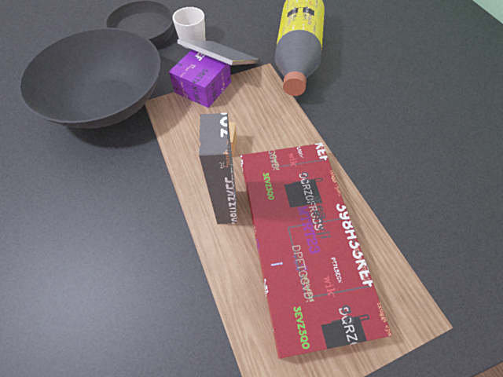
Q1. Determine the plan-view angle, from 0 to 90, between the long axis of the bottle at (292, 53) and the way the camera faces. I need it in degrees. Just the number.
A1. 9

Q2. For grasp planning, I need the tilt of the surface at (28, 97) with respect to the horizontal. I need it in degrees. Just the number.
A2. 66

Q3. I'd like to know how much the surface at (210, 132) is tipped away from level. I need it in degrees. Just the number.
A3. 0

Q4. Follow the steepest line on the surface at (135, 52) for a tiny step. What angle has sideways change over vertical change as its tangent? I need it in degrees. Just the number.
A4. 34

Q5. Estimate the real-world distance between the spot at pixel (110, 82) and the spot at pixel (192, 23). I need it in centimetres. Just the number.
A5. 16.8

